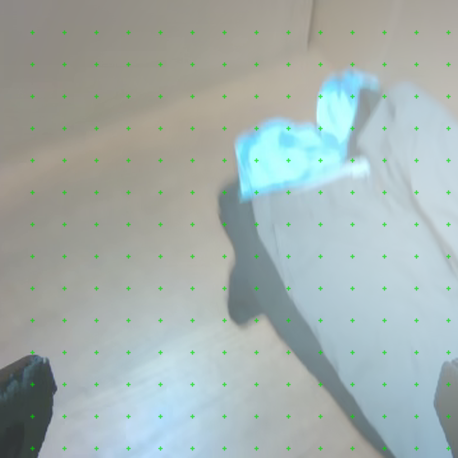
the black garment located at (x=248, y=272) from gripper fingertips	0.427 m.
